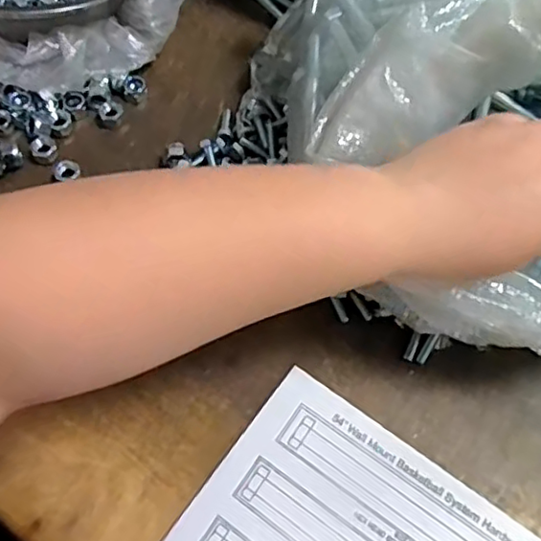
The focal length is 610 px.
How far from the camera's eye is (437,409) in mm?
378

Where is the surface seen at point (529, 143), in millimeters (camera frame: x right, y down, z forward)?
(112, -56, 273)

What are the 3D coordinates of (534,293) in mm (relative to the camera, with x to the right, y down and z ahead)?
(129, 11, 309)

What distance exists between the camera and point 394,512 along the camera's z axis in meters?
0.348

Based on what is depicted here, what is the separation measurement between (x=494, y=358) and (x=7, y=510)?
0.995ft

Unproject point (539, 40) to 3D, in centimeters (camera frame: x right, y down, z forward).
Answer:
(12.3, -10.6, 28.7)

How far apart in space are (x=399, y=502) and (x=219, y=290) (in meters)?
0.185

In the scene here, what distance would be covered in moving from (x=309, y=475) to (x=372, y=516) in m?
0.040

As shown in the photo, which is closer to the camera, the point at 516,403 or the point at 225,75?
the point at 516,403

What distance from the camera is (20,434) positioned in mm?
351

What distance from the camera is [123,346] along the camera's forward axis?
23.4 centimetres

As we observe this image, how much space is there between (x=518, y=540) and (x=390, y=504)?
7.0cm

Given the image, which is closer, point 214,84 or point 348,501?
point 348,501

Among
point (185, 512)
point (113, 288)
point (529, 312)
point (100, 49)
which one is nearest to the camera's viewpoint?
point (113, 288)

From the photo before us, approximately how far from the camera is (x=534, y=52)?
0.955ft

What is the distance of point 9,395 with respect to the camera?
21.5 cm

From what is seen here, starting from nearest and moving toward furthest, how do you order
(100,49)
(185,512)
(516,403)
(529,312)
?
(529,312) → (185,512) → (516,403) → (100,49)

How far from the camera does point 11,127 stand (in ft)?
1.469

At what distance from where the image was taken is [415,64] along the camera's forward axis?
0.305 meters

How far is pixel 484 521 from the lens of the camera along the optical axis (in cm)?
34.7

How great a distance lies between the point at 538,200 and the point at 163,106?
303 mm

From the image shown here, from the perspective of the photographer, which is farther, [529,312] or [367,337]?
[367,337]

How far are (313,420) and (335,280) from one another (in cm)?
13.6
